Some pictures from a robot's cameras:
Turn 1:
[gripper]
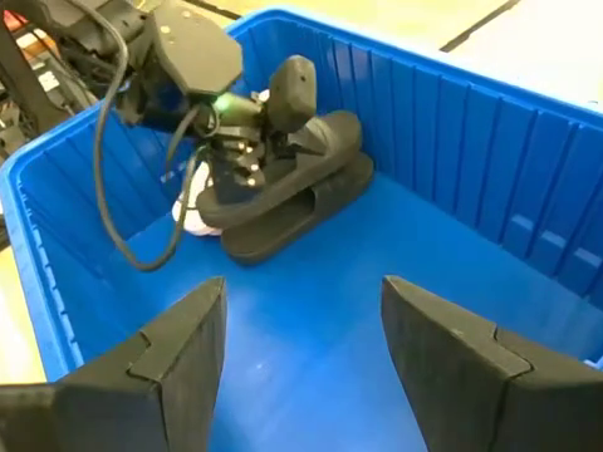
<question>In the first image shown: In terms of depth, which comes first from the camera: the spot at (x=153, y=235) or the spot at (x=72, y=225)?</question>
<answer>The spot at (x=72, y=225).</answer>
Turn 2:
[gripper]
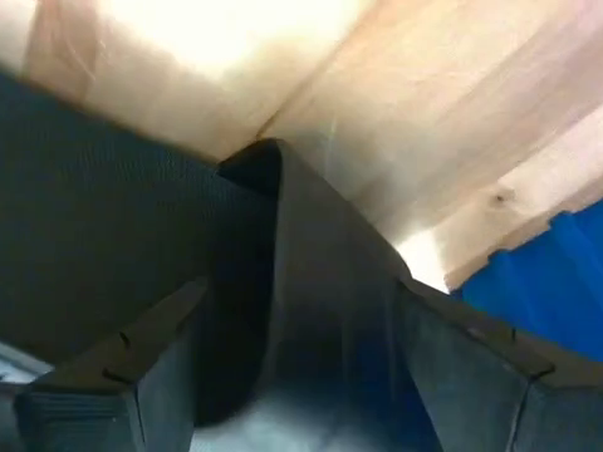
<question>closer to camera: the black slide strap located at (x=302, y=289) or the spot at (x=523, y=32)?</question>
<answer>The black slide strap located at (x=302, y=289).</answer>
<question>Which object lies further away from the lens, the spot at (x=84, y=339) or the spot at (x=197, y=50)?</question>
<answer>The spot at (x=197, y=50).</answer>
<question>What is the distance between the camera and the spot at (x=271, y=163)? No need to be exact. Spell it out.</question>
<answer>Fourteen centimetres.</answer>
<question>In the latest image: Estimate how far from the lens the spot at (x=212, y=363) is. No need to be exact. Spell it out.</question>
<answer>Ten centimetres.</answer>
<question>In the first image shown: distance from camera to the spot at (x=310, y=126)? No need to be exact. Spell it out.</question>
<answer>Fifty-one centimetres.</answer>
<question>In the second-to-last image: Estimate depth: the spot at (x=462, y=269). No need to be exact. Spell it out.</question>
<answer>Forty-nine centimetres.</answer>
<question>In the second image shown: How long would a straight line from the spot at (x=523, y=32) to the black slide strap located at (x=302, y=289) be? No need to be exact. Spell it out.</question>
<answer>Eleven centimetres.</answer>
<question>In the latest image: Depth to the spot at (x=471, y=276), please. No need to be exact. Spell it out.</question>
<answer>Twenty-two centimetres.</answer>
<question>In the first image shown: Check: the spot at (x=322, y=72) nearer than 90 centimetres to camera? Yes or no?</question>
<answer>Yes.</answer>
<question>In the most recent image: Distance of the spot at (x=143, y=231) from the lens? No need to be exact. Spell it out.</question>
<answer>Thirteen centimetres.</answer>
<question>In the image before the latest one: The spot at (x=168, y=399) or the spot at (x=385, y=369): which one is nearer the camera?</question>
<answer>The spot at (x=168, y=399).</answer>
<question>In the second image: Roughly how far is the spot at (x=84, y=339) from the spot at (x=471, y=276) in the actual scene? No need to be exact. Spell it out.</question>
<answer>Nineteen centimetres.</answer>
